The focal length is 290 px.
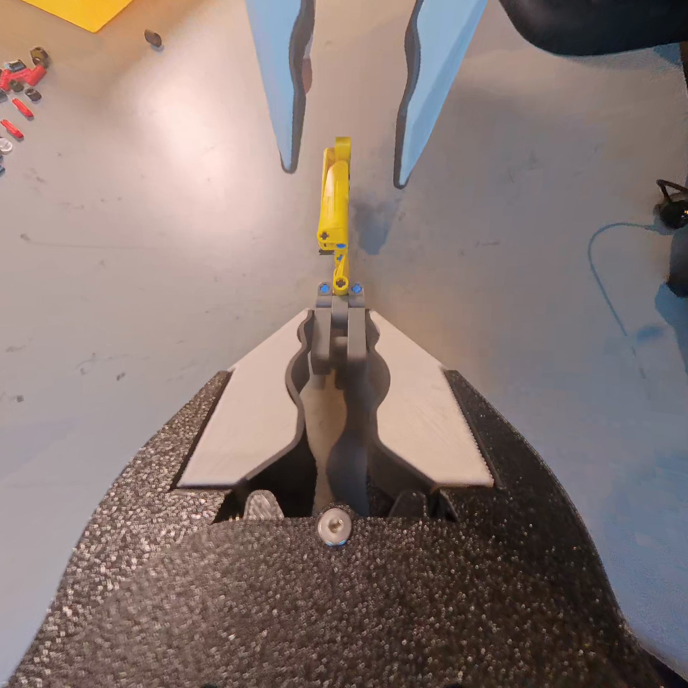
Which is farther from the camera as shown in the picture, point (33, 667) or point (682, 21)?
point (682, 21)

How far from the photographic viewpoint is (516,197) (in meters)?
0.178

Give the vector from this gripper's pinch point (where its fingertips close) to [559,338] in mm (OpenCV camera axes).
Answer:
(115, 12, 2)

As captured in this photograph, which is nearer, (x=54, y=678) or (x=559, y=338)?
(x=54, y=678)

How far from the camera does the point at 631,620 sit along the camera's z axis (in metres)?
0.121

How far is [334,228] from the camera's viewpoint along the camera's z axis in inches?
5.60

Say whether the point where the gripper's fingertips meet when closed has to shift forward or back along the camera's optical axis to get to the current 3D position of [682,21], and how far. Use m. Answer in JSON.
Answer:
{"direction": "forward", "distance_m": 0.047}

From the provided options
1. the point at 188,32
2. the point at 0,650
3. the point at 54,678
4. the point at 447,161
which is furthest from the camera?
the point at 188,32

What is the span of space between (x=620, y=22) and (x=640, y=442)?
10.87 inches

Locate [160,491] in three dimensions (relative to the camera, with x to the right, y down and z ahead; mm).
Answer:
(-39, 31, 61)

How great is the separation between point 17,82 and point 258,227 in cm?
20.9

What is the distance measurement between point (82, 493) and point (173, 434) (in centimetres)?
11.2

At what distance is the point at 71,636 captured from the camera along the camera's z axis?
0.043m

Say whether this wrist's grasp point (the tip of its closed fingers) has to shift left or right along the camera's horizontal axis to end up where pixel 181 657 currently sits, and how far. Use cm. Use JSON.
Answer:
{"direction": "left", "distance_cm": 2.2}

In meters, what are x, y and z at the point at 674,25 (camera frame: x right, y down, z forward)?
(0.231, -0.222, 0.201)

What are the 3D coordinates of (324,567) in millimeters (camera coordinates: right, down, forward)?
(-3, 36, 47)

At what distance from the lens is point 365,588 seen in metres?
0.045

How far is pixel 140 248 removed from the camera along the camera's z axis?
6.74 inches

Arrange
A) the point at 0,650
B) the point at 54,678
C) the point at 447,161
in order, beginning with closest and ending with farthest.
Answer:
the point at 54,678, the point at 0,650, the point at 447,161

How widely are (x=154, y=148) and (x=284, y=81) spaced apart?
135 mm

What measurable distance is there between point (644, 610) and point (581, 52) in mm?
334

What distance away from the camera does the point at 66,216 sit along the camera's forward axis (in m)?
0.177

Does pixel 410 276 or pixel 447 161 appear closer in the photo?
pixel 410 276

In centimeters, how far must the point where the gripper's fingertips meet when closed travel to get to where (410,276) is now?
4.6

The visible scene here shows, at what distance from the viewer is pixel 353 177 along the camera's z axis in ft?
0.601

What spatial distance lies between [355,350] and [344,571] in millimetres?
83

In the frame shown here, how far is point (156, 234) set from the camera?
0.174m
